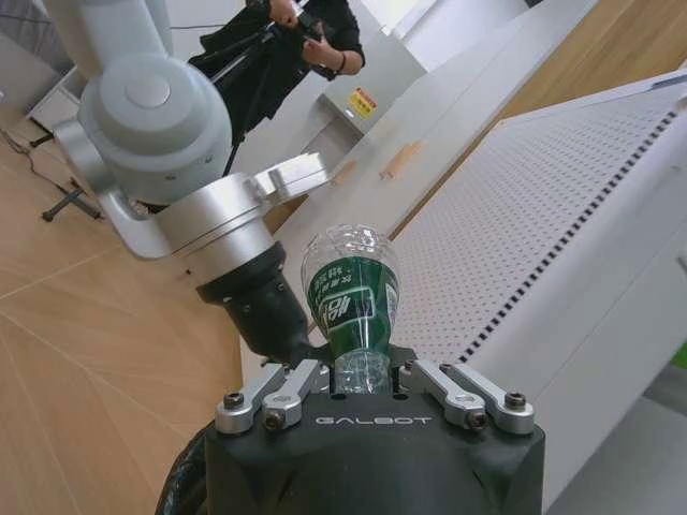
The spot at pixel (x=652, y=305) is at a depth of 53.3 cm.
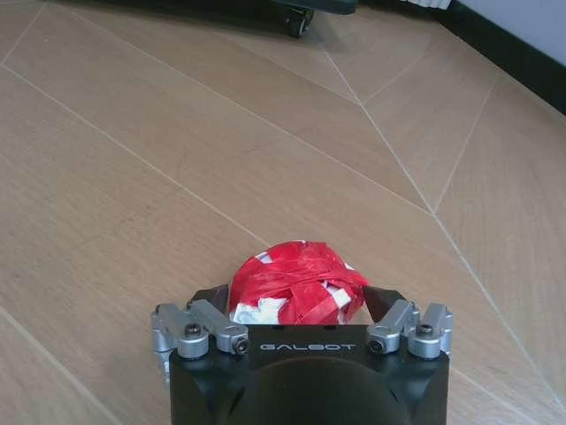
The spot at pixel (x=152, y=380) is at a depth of 17.5 cm.
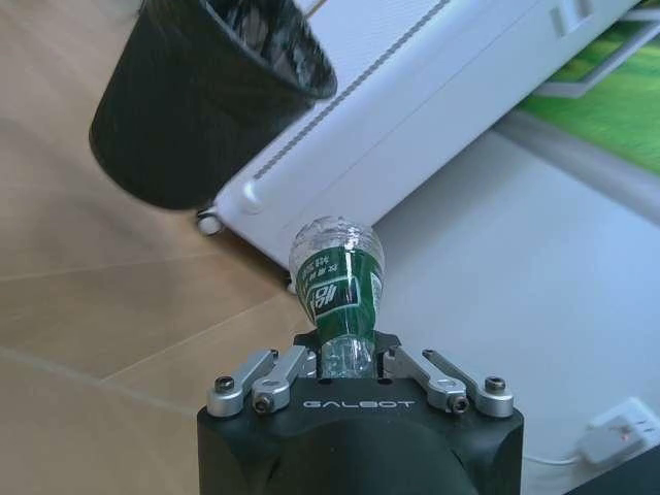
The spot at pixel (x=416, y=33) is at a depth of 73.9 cm.
